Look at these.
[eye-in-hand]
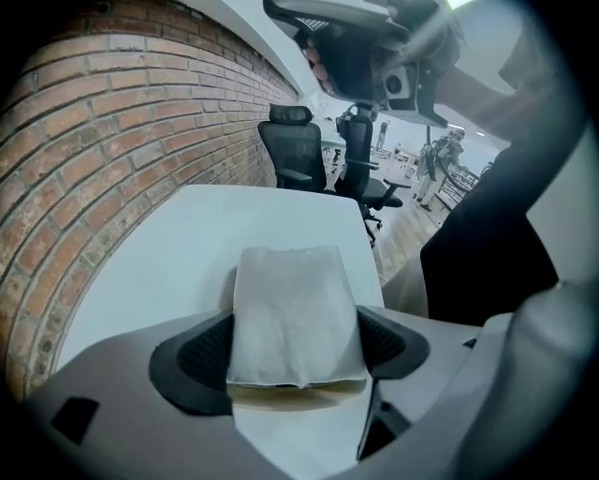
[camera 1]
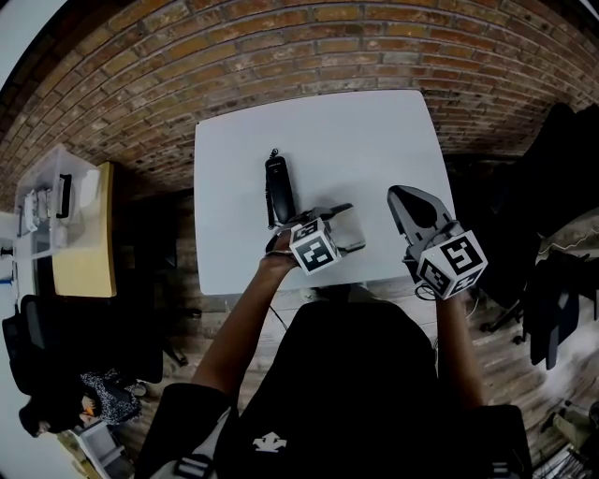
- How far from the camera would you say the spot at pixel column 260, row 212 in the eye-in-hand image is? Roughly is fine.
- Approximately 0.32 m.
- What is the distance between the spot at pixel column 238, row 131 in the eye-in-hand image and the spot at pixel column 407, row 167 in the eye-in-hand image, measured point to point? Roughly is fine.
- About 4.54 m.
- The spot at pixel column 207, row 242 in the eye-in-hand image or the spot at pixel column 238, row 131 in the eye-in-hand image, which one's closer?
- The spot at pixel column 207, row 242 in the eye-in-hand image, it seems.
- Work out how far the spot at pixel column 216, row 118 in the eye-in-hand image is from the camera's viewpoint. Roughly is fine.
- It's about 0.47 m away.
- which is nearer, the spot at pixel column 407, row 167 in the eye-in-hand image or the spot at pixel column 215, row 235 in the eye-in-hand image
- The nearer one is the spot at pixel column 215, row 235 in the eye-in-hand image.
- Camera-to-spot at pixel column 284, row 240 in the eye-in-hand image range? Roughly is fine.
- I'd say 0.26 m.
